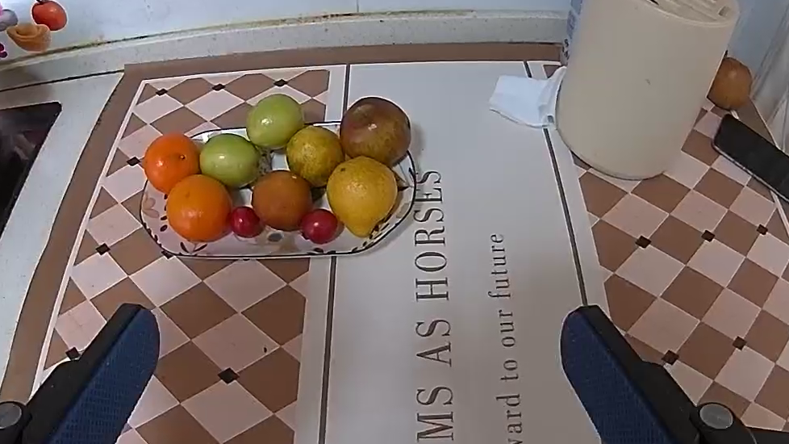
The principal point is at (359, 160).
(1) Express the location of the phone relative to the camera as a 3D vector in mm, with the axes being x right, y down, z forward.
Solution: (488, -6, 453)
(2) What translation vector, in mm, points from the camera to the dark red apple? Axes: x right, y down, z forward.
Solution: (16, -33, 443)
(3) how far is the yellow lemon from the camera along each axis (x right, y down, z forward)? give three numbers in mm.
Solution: (4, 23, 420)
